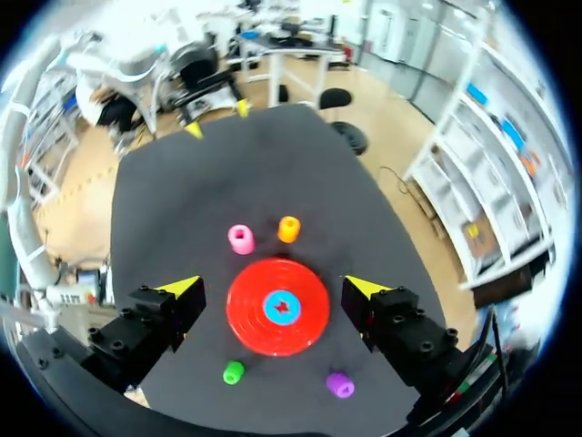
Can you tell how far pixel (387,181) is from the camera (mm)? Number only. 1399
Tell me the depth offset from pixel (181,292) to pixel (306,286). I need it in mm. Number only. 218
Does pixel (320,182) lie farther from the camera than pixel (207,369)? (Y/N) Y
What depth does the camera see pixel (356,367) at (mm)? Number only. 245
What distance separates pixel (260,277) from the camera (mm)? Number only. 305
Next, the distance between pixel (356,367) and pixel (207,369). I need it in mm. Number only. 265
